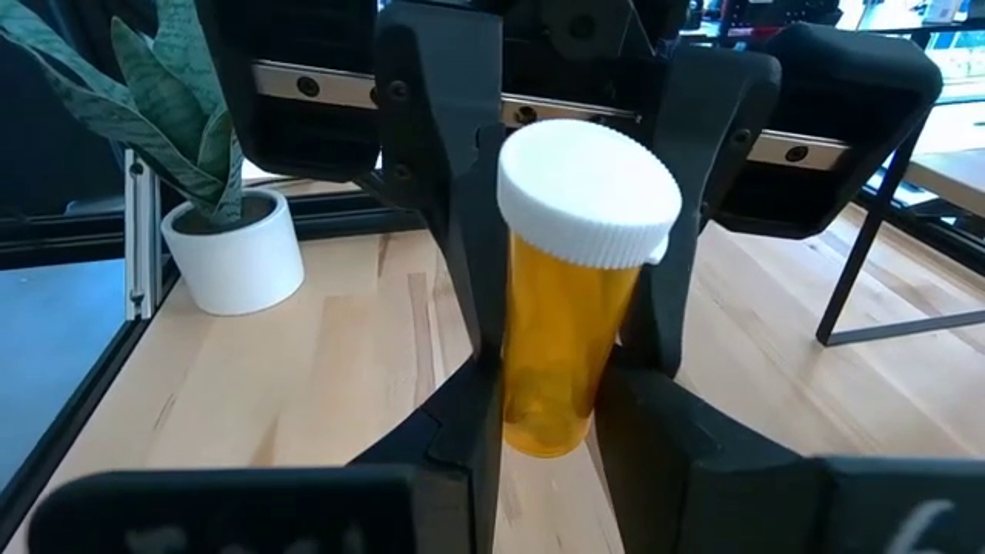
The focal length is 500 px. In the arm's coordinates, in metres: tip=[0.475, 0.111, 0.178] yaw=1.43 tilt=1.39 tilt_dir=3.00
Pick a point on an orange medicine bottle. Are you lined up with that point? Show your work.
Orange medicine bottle: at (587, 190)
Going straight down, the gripper lands at: (551, 362)
Gap right in the picture ≈ 0.003 m
Gap up in the picture ≈ -0.015 m (measured parallel to the ground, though from here the point appears above the landing spot)
Picture right, in the arm's axes = (cos(yaw), sin(yaw)) = (cos(1.43), sin(1.43)) = (0.140, 0.990)
Picture up, in the arm's axes = (-sin(yaw), cos(yaw)) = (-0.990, 0.140)
Move = gap right × picture right + gap up × picture up = 0.003 × (0.140, 0.990) + (-0.015) × (-0.990, 0.140) = (0.015, 0.001) m
New position = tip + move = (0.475, 0.111) + (0.015, 0.001) = (0.490, 0.112) m
Length of the move = √(0.015² + 0.001²) = 0.015 m
Lined up (within 0.02 m)? 0.015 < 0.02, so yes
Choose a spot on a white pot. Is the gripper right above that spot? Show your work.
White pot: at (240, 266)
Going straight down, the gripper lands at: (551, 362)
Gap right in the picture ≈ -0.226 m
Gap up in the picture ≈ 0.264 m
Picture right, in the arm's axes = (cos(yaw), sin(yaw)) = (cos(1.43), sin(1.43)) = (0.140, 0.990)
Picture up, in the arm's axes = (-sin(yaw), cos(yaw)) = (-0.990, 0.140)
Move = gap right × picture right + gap up × picture up = -0.226 × (0.140, 0.990) + 0.264 × (-0.990, 0.140) = (-0.293, -0.187) m
New position = tip + move = (0.475, 0.111) + (-0.293, -0.187) = (0.182, -0.076) m
Length of the move = √((-0.293)² + (-0.187)²) = 0.348 m
Lined up (within 0.02 m)? 0.348 ≥ 0.02, so no
